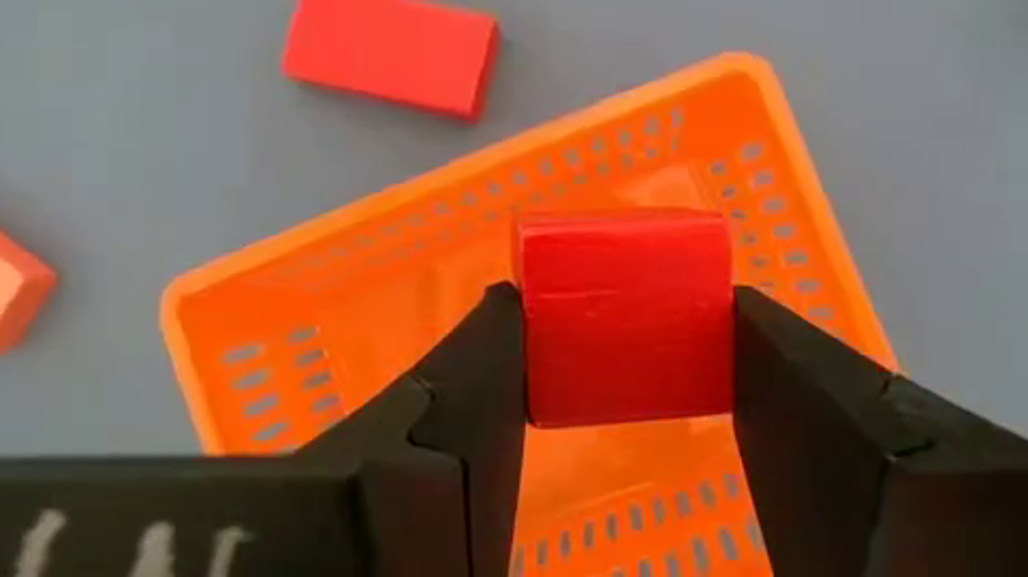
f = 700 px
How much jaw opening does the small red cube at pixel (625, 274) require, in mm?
28 millimetres.
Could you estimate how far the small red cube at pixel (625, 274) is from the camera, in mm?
94 millimetres.
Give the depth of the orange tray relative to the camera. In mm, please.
208 millimetres.
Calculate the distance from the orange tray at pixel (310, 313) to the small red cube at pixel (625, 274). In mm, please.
143 millimetres.
